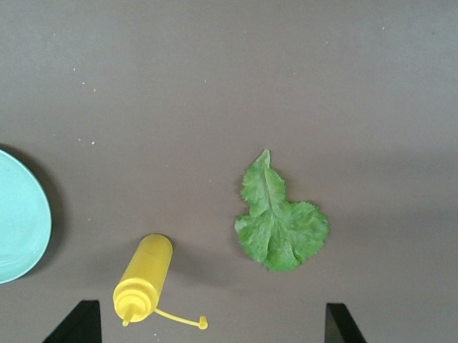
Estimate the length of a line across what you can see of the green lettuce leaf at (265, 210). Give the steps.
True size ≈ 14.3 cm
Opposite edges: (241, 183), (307, 258)
Size in pixels = √((307 - 241)² + (258 - 183)²) = 100 px
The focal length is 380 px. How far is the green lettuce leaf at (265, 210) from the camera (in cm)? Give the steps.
Distance = focal length · true size / size in pixels = 380 · 14.3 / 100 = 54.3 cm
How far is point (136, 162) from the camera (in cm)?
51.1
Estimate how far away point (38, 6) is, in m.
0.465
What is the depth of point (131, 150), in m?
0.507
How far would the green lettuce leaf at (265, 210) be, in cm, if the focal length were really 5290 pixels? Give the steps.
Distance = focal length · true size / size in pixels = 5290 · 14.3 / 100 = 756.5 cm
